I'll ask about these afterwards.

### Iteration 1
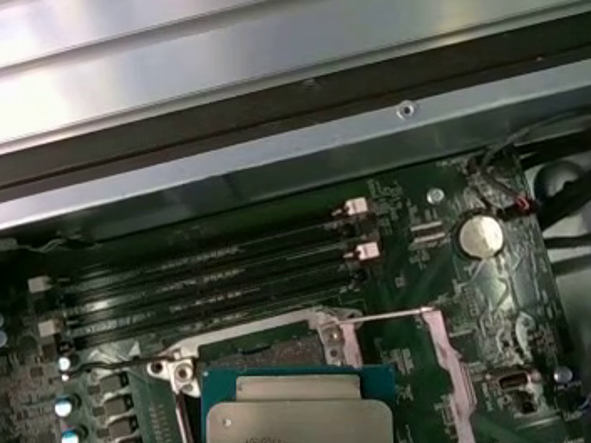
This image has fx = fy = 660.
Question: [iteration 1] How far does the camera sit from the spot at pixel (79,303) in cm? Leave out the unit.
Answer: 30.4


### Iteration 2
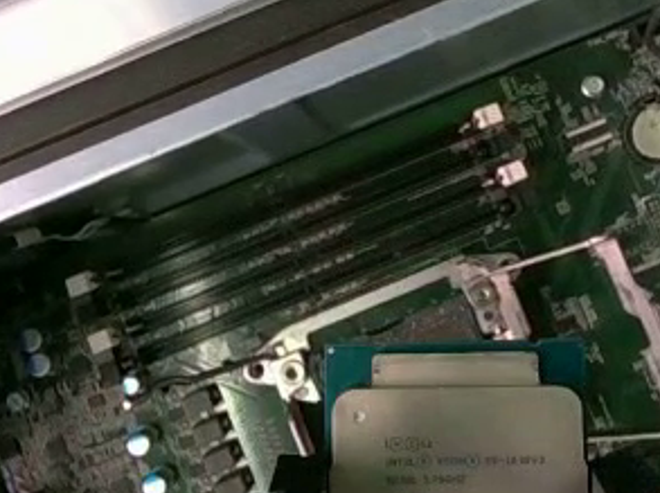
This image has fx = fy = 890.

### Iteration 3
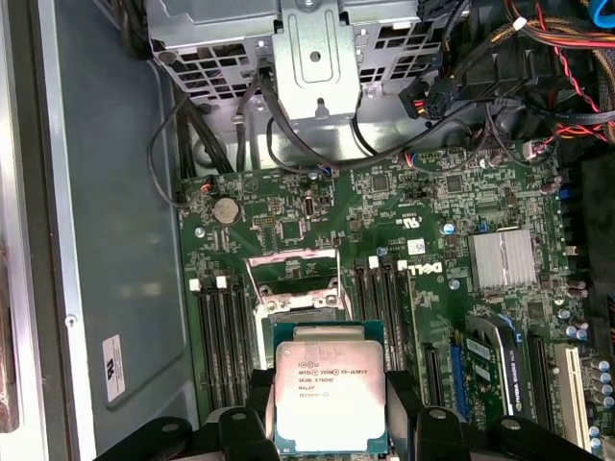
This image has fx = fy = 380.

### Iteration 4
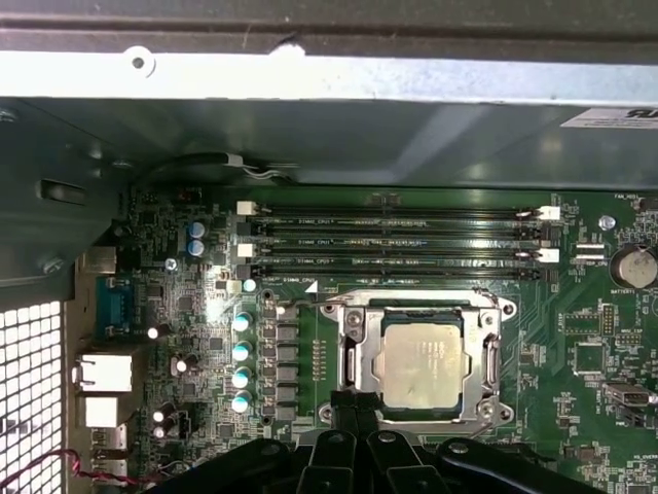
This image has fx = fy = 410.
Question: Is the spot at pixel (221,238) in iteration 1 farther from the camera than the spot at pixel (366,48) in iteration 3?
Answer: Yes


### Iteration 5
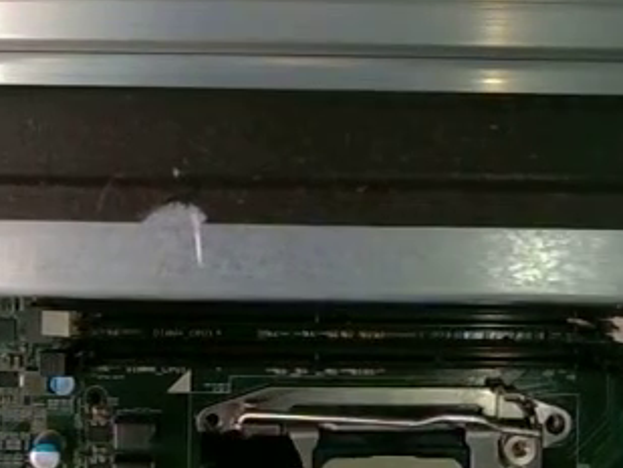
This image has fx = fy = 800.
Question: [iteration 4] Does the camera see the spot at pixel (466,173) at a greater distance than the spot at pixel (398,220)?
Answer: No

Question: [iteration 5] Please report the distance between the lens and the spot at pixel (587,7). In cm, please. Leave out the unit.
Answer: 24.5


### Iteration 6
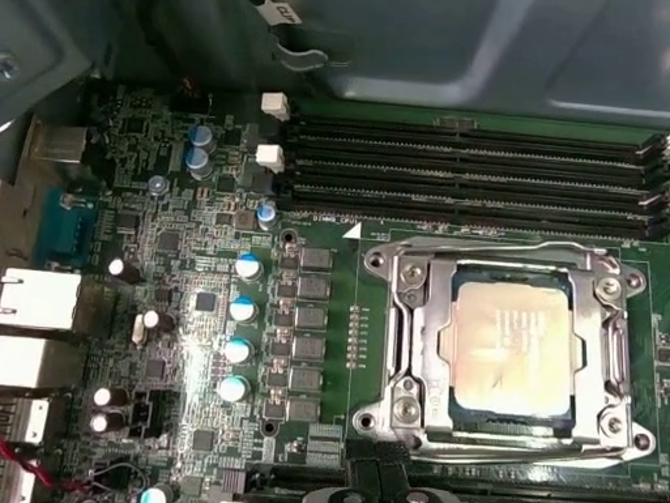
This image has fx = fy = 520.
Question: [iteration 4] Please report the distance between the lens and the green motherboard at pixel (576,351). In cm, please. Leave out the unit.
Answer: 21.5

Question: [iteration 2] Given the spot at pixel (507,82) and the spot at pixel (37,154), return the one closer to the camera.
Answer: spot at pixel (37,154)

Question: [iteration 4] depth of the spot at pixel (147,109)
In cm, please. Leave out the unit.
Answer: 10.8

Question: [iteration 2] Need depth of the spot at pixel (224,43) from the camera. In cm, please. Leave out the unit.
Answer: 16.6

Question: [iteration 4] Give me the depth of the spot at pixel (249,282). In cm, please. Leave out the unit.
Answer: 20.3

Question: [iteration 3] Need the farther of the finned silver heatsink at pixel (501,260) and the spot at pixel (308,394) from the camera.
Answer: finned silver heatsink at pixel (501,260)

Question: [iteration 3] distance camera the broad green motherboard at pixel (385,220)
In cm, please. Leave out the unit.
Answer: 30.0

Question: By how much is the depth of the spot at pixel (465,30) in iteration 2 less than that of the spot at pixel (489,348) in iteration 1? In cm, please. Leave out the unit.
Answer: 14.8

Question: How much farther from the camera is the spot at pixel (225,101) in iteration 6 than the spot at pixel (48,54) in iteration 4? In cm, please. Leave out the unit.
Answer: 14.0

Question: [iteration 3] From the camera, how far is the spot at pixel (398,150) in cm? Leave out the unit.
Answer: 29.3

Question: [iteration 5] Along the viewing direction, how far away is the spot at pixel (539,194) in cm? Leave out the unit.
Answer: 7.4

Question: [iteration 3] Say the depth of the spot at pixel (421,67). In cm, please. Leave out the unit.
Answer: 29.0

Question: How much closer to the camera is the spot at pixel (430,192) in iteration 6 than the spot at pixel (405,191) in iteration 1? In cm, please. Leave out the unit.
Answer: 12.6

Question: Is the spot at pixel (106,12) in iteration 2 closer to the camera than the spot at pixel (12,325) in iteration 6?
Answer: No

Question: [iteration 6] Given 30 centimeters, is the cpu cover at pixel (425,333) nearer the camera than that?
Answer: Yes

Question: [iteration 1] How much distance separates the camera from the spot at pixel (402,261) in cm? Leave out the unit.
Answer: 31.4

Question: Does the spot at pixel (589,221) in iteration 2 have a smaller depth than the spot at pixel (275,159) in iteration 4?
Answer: No

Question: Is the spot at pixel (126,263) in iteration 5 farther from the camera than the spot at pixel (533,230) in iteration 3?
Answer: No

